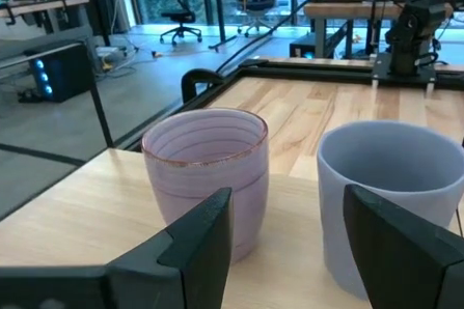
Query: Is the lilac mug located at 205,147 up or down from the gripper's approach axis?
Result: down
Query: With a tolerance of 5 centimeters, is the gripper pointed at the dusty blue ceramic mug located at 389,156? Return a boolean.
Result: false
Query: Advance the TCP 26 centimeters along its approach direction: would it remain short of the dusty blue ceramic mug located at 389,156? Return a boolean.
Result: false
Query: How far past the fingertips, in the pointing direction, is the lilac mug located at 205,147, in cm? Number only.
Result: 15.7
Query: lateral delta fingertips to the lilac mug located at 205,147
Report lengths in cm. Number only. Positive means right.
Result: -5.1
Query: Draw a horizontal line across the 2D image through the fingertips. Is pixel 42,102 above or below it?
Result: above
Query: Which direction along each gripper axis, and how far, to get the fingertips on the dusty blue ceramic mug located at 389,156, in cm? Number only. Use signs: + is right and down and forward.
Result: [8.8, 3.8, 13.2]
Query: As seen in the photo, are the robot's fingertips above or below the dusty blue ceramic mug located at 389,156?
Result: below
